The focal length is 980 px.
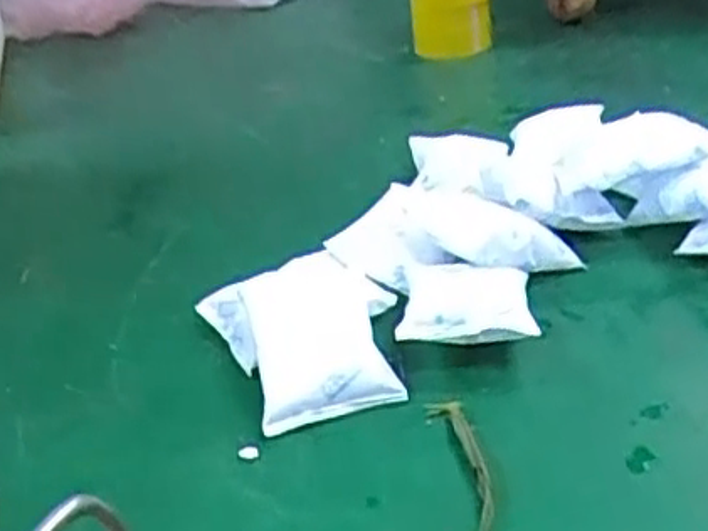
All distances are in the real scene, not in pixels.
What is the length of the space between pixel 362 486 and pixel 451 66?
0.928 metres

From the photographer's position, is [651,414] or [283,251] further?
[283,251]

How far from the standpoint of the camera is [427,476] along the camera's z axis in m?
0.766

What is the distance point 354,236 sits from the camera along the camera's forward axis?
1009 millimetres

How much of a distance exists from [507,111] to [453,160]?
0.943 ft

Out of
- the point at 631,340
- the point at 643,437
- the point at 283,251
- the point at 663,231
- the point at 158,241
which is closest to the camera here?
the point at 643,437

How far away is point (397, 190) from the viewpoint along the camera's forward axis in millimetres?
1075

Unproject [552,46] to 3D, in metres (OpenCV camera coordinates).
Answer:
(0.309, -0.342, 1.520)

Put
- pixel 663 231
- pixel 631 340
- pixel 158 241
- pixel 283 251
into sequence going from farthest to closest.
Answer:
pixel 283 251, pixel 158 241, pixel 663 231, pixel 631 340

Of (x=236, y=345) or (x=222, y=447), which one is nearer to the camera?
(x=222, y=447)

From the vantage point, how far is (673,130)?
0.993 metres

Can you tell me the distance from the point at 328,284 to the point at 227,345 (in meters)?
0.126

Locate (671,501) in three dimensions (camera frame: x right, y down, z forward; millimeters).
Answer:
(228, 170, 698)

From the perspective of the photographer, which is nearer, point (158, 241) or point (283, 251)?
point (158, 241)

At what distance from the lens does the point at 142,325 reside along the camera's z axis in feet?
3.430

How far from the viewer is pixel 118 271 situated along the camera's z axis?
3.938ft

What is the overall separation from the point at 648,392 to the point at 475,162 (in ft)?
1.360

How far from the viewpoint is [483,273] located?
3.110ft

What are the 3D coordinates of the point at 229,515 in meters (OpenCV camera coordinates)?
(-0.095, 0.191, 0.753)

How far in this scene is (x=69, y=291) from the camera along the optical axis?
1181 mm

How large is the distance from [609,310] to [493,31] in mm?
686

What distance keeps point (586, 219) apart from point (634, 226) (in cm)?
5.5

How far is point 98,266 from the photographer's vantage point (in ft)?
3.905
